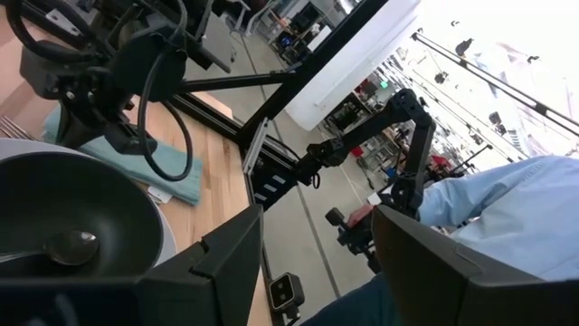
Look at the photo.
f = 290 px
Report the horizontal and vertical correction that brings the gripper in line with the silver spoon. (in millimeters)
left 246; down 129
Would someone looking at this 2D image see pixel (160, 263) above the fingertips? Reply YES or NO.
NO
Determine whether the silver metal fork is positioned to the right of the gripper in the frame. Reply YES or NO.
NO
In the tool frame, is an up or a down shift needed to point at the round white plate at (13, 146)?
down
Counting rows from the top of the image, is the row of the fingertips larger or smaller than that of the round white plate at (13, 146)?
larger
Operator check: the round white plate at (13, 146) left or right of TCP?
left
